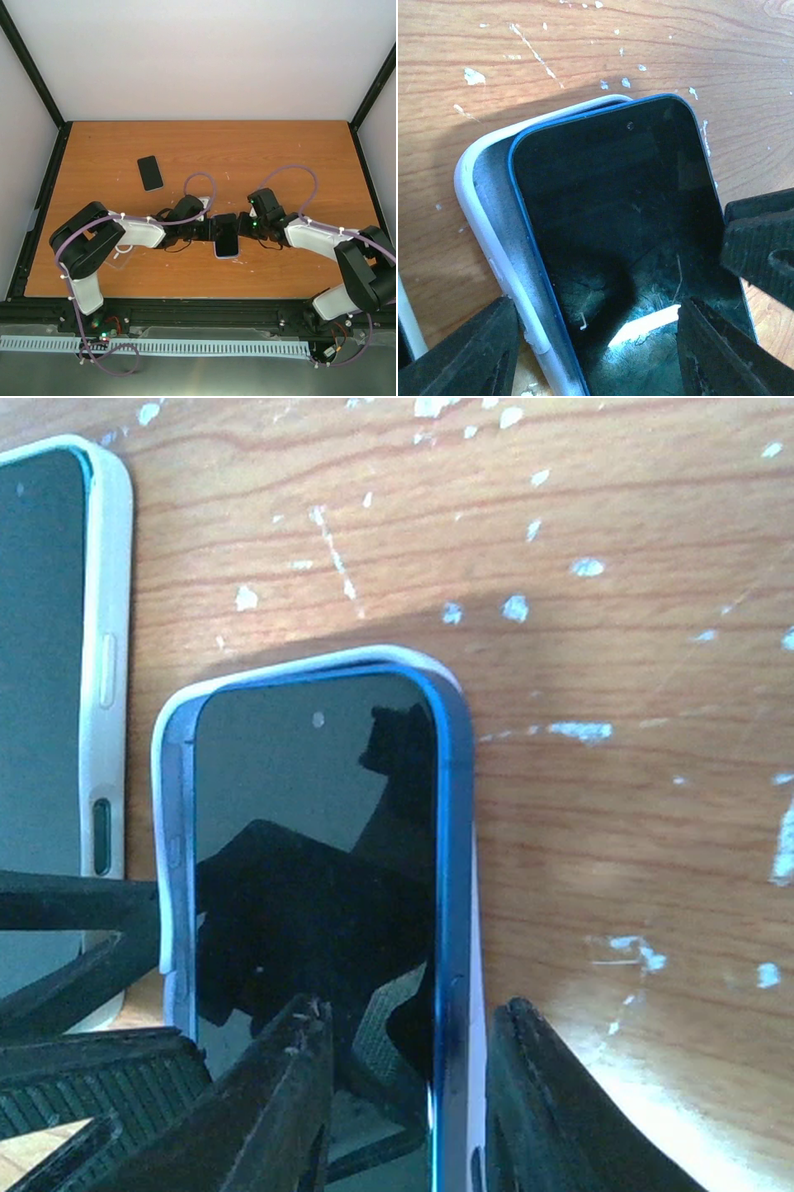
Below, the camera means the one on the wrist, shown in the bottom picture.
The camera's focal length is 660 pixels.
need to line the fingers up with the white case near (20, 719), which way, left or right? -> Left, judging by the image.
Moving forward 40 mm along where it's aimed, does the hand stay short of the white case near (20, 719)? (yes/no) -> Yes.
